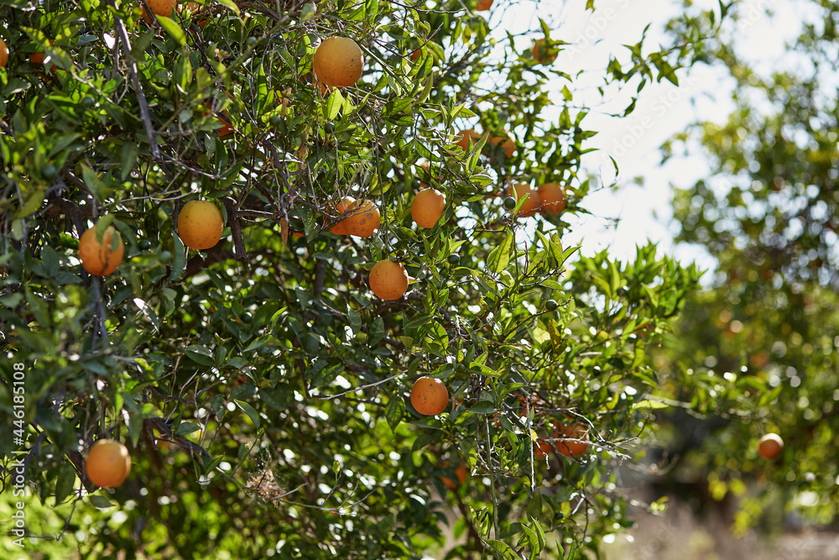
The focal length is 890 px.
[INFO] farther from viewpoint the orange fruit near (338, 62) vs pixel (329, 346): Pixel (329, 346)
[INFO] pixel (242, 107) z distance from camera: 132 centimetres
[INFO] 3D distance between pixel (100, 461) and the orange fruit near (338, 62): 65 centimetres
[INFO] pixel (100, 461) depth from viewpoint: 118 centimetres
[INFO] range to pixel (71, 174): 128 centimetres
